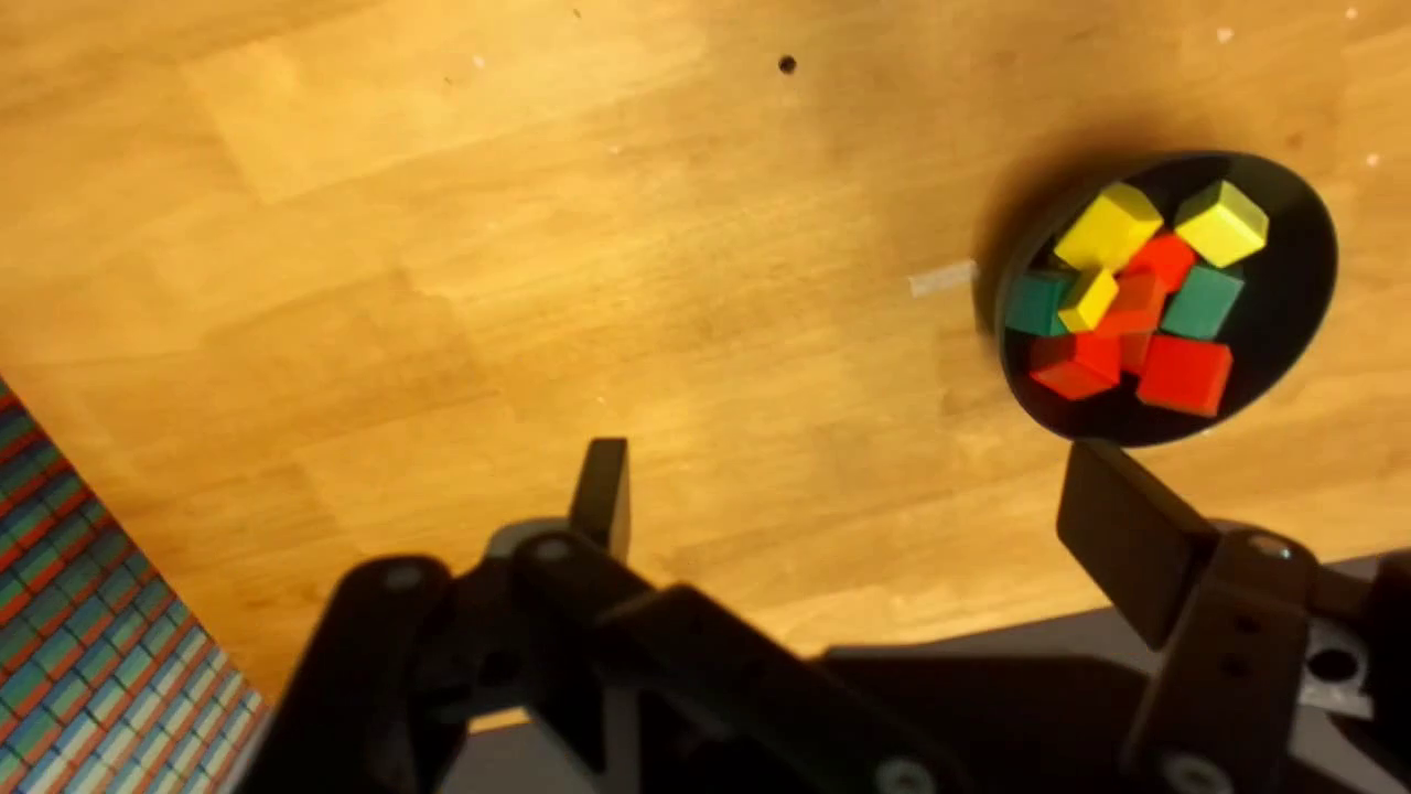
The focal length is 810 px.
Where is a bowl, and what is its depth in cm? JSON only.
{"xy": [1278, 287], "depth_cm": 45.5}
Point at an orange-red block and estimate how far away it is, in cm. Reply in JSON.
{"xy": [1133, 303], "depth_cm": 44.9}
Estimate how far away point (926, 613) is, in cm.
62.0
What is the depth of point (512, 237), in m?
0.47
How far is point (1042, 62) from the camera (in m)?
0.42
